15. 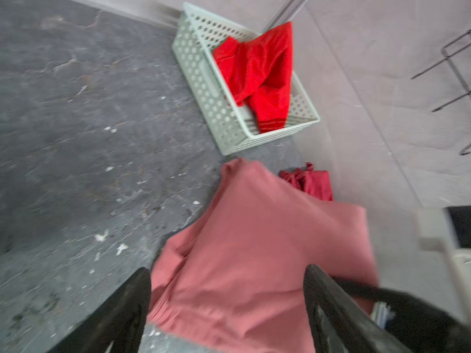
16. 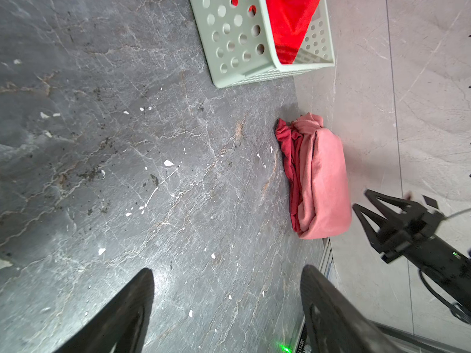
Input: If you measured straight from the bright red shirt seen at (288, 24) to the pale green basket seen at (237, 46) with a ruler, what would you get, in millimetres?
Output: About 198 mm.
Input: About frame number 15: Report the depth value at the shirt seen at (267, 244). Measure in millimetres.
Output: About 236 mm.
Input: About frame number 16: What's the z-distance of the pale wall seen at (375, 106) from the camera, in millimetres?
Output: About 447 mm.
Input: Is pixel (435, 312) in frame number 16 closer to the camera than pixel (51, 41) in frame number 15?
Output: No.
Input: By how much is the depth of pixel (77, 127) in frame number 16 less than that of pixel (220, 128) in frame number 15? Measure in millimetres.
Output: 227 mm.
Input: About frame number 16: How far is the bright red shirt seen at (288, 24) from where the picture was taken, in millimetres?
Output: About 321 mm.
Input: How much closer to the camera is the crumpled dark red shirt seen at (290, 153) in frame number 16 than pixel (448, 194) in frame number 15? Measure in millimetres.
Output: 94 mm.
